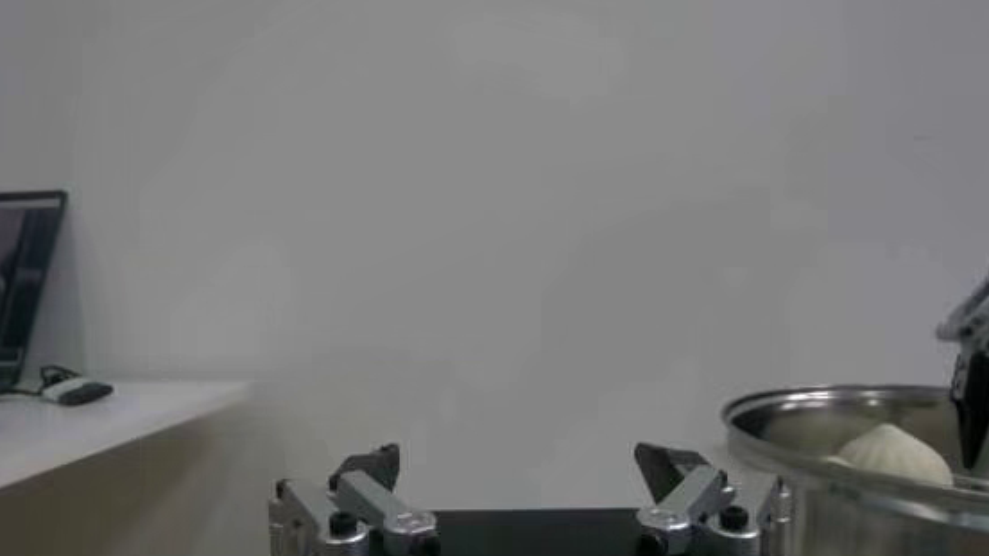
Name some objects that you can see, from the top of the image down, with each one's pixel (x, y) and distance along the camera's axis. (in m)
1. small black device: [61, 386]; 0.574 m
2. white steamed bun: [885, 449]; 0.441 m

